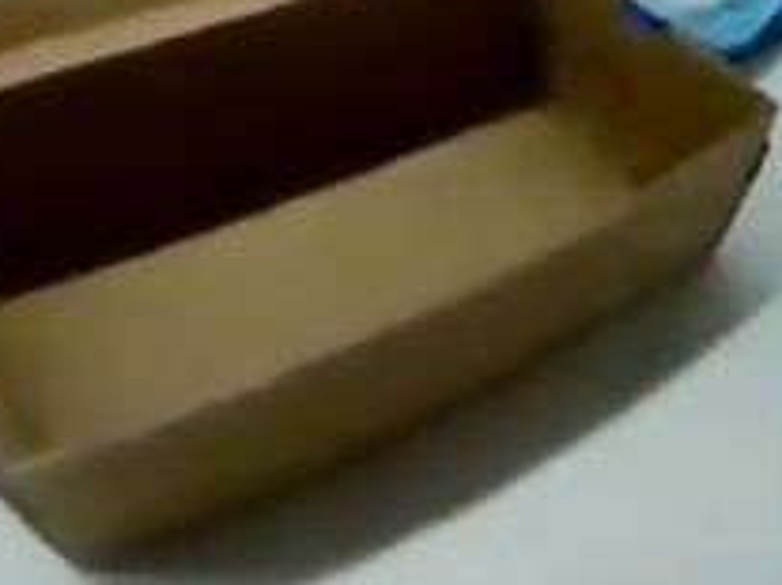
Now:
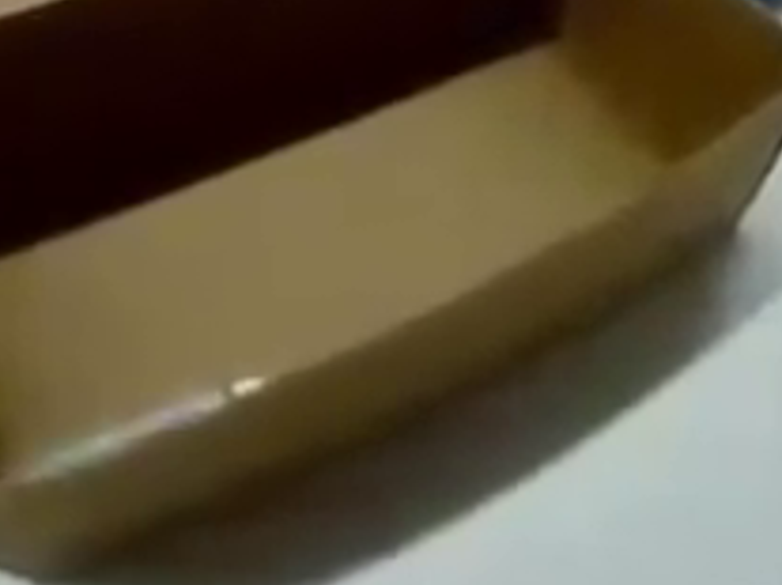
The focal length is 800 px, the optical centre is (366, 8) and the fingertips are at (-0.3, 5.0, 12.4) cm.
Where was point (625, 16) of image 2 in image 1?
[606, 77]
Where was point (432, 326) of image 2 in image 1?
[436, 318]
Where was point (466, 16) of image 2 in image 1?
[466, 79]
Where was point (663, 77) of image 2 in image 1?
[637, 123]
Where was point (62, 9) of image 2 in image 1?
[120, 63]
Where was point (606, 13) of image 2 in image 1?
[590, 74]
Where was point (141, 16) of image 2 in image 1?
[187, 72]
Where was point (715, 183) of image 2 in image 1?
[682, 208]
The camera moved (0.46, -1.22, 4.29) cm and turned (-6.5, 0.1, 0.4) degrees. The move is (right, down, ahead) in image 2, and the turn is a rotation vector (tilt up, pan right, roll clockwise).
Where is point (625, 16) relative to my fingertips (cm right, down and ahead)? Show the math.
Match in image 1: (606, 77)
Lens distortion: too large to triangulate
Depth by eye ≈ 31.7 cm
Right of the camera ≈ 10.6 cm
Down from the camera ≈ 0.4 cm
Offset = (right, down, depth) - fingertips = (10.6, 0.4, 31.7) - (-0.3, 5.0, 12.4) = (10.9, -4.6, 19.3) cm
Between the fingers? no
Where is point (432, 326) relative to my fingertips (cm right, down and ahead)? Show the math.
Match in image 1: (436, 318)
Lens distortion: significant, but it mostly cancels in the depth
Without the rotation = (436, 318) rotated by (6.5, -0.1, -0.4) degrees = (434, 217)
Disparity in y = 217 - 326 = -109 px
Pixels from centre = 217 - 8 = 209 px
Depth = (focal length · move down - pixels from centre · move ahead) / disparity = (800 · (-1.22) - 209 · 4.29) / (-109) = (-976 - 896.61) / (-109) = -1872.61 / (-109) = 17.2 cm
Right of the camera ≈ 1.5 cm
Down from the camera ≈ 7.3 cm
Offset = (right, down, depth) - fingertips = (1.5, 7.3, 17.2) - (-0.3, 5.0, 12.4) = (1.8, 2.3, 4.8) cm
Between the fingers? no
